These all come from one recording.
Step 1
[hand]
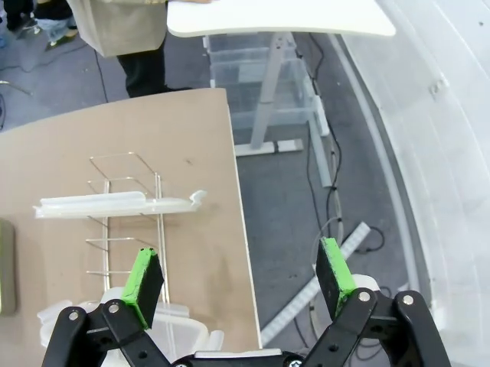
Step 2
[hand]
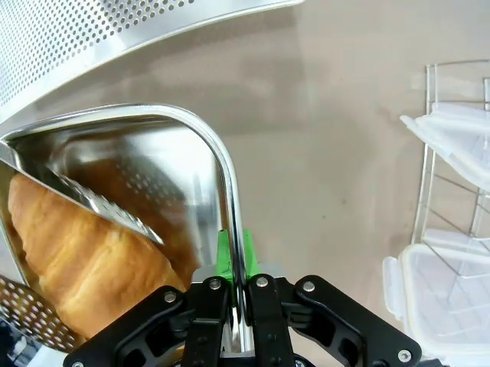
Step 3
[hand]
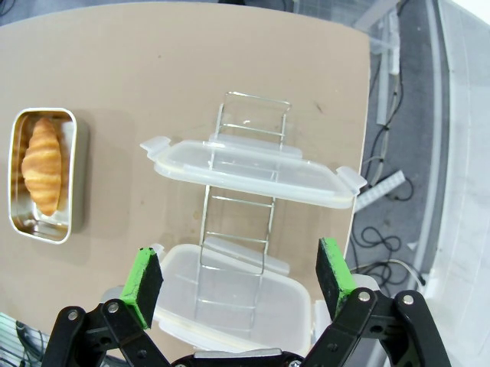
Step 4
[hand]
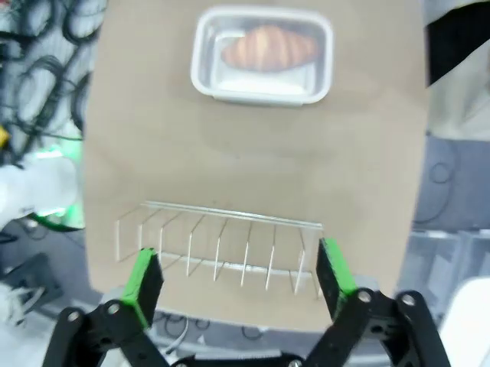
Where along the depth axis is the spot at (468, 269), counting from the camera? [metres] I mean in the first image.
0.91 m.

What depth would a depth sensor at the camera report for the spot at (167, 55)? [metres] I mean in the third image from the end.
0.26 m.

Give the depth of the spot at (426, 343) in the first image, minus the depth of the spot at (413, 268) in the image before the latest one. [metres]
-1.29 m.

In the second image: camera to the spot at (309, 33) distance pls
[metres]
0.23 m.

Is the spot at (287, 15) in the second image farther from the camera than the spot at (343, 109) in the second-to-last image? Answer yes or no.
No.

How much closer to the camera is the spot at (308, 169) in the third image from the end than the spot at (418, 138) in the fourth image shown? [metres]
0.12 m.

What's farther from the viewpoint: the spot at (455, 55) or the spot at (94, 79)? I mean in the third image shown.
The spot at (455, 55).

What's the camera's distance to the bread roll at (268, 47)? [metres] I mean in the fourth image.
0.35 m.

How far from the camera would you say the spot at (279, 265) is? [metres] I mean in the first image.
1.27 m.

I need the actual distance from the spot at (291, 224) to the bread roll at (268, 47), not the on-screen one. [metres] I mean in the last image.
0.27 m.

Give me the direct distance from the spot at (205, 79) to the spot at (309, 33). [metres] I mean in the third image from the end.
0.11 m.

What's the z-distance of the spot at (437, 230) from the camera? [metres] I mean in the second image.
0.27 m.

